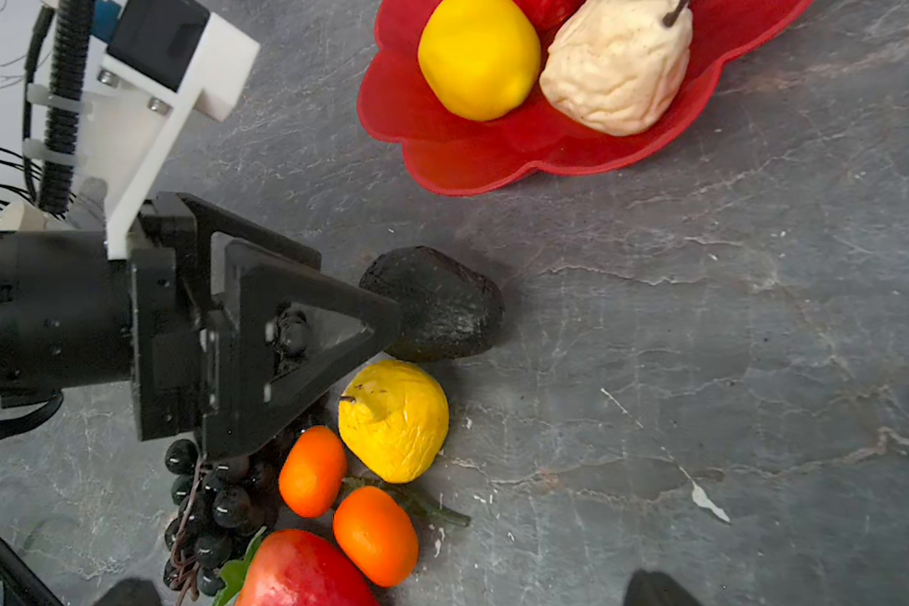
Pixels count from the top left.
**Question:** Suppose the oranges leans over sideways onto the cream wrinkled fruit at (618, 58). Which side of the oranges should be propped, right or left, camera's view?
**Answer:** right

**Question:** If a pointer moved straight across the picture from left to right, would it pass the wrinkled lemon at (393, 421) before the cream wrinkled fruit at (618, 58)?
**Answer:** yes

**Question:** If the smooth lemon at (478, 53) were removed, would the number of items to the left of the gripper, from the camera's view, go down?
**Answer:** no

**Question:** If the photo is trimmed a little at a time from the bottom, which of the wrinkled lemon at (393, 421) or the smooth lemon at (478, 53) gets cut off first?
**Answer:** the wrinkled lemon

